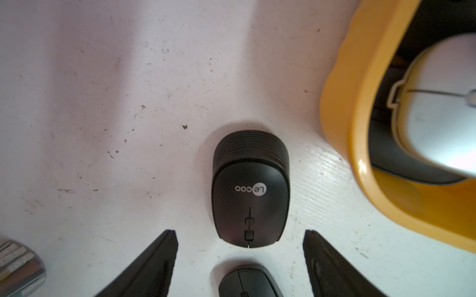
Describe the move, relative to the hand, that would put the fingertips at the branded black mouse located at (251, 190). -> Right 0.3 inches, up 0.5 inches, forward 1.0 inches.
